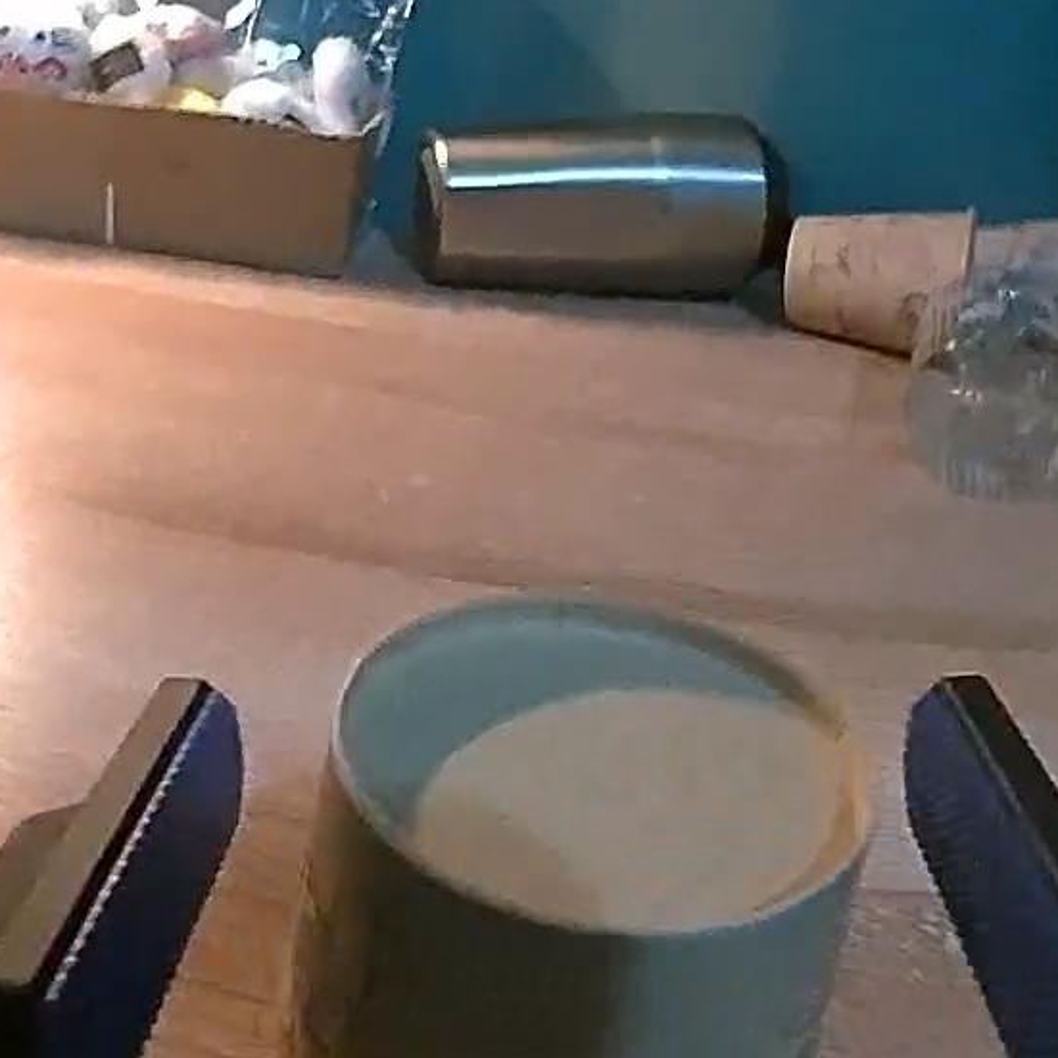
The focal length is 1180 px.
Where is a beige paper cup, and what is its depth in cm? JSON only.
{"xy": [861, 279], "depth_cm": 51.5}
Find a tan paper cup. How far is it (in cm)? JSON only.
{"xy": [584, 834], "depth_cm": 9.8}
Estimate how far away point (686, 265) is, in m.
0.541
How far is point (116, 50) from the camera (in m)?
0.486
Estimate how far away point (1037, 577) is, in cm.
33.5
